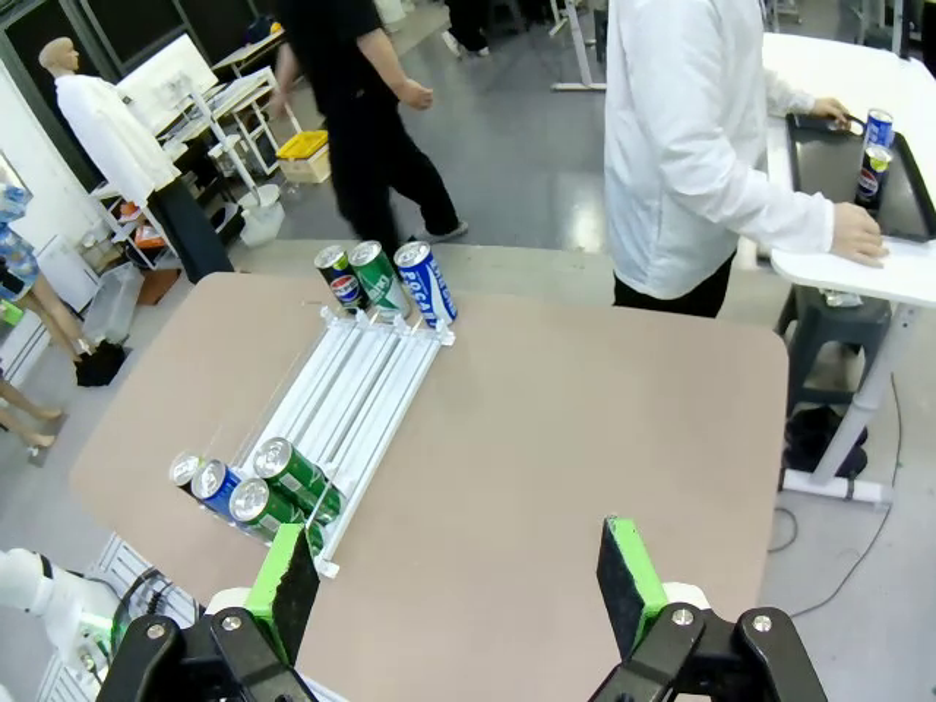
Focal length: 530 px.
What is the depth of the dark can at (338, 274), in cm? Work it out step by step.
Physical size ≈ 10.8 cm
Edge pixels: (325, 248), (355, 308)
Apparent size = √((355 − 325)² + (308 − 248)²) = 67 px
Depth = focal length × physical size / apparent size = 530 × 10.8 / 67 = 85.4 cm
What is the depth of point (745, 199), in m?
0.613
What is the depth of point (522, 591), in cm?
52.3
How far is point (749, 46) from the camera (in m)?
0.566
